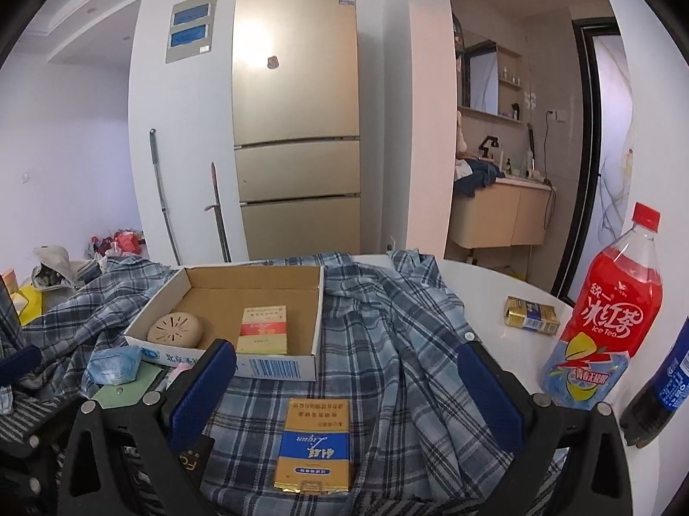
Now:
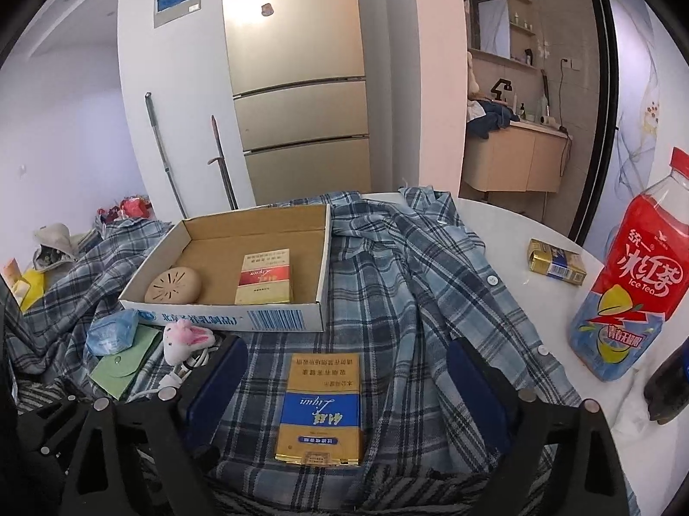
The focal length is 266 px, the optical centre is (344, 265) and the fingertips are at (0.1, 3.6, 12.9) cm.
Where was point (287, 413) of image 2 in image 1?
[285, 448]
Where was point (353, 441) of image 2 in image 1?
[343, 472]
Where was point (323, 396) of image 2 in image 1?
[317, 434]
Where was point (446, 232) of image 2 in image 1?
[428, 294]
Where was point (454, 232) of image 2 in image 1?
[436, 294]
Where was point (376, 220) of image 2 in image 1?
[365, 282]
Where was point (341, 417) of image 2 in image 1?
[332, 452]
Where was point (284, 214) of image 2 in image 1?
[281, 272]
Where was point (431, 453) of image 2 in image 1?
[412, 484]
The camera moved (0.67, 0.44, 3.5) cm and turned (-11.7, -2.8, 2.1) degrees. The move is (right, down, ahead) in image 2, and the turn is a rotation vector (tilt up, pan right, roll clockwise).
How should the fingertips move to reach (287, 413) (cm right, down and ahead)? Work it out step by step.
In image 1: (285, 448)
Lens distortion: too large to triangulate
Depth ~ 16.0 cm
Right of the camera ~ -3.9 cm
Down from the camera ~ 10.2 cm
From the fingertips = (right, down, depth) - fingertips = (-3.9, 10.2, 16.0) - (0.1, 3.6, 12.9) = (-4.0, 6.6, 3.1) cm
If I closed now, would that point be between the fingertips? no
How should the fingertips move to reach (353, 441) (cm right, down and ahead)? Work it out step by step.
In image 1: (343, 472)
Lens distortion: too large to triangulate
Depth ~ 14.1 cm
Right of the camera ~ 0.6 cm
Down from the camera ~ 11.1 cm
From the fingertips = (right, down, depth) - fingertips = (0.6, 11.1, 14.1) - (0.1, 3.6, 12.9) = (0.5, 7.5, 1.2) cm
If I closed now, would that point be between the fingertips? no
